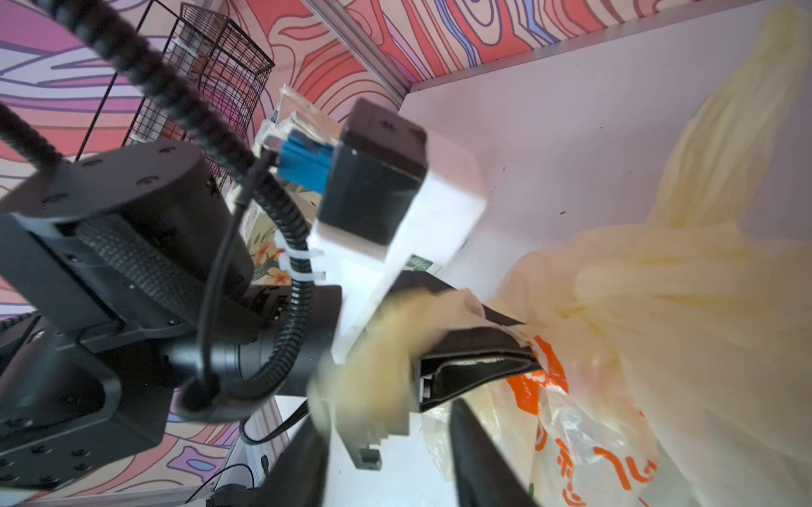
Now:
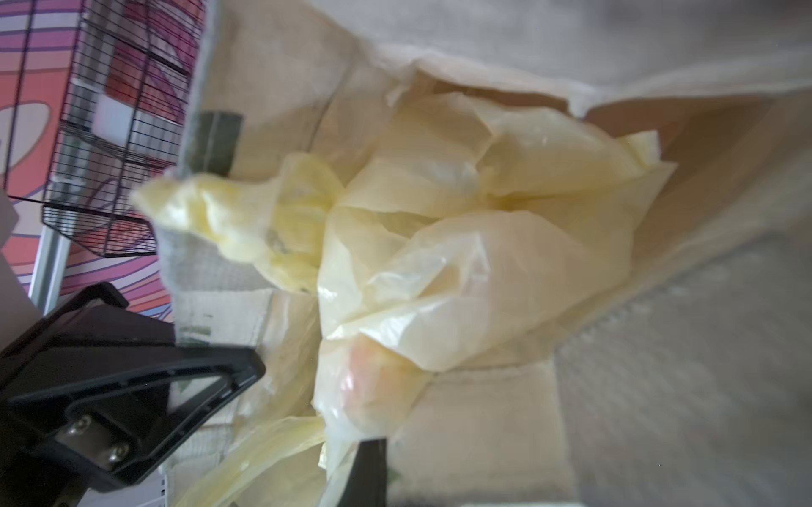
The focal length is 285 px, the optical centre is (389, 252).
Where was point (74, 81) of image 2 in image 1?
[132, 136]
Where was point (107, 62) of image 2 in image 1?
[163, 122]
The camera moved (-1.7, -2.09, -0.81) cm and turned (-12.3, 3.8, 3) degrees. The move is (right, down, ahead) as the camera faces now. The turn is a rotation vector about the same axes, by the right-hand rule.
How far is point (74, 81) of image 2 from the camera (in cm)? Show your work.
Match in image 1: (132, 136)
Lens distortion: small, but non-square pixels can throw off triangulation
Depth by eye ≈ 37.8 cm
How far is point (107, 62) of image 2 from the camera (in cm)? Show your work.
Match in image 1: (163, 122)
Lens distortion: small, but non-square pixels can throw off triangulation
Depth by eye ≈ 39.4 cm
